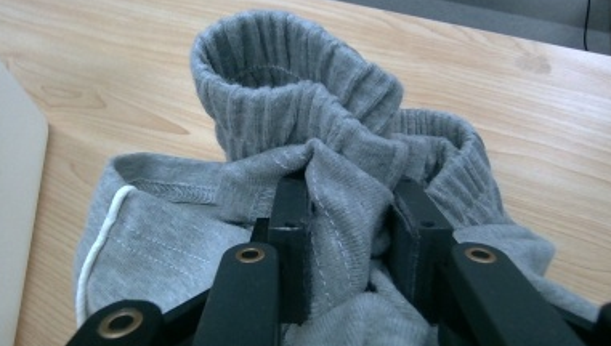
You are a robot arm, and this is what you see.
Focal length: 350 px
dist the grey garment located at (327,194) to pixel (276,23)? [cm] Leave out the unit. -> 6.8
Given the white drawstring located at (98,242) and the grey garment located at (327,194), return the one closer to the camera. -> grey garment
Give me the depth of pixel (36,128). [cm] Leave out the unit. -> 22.2
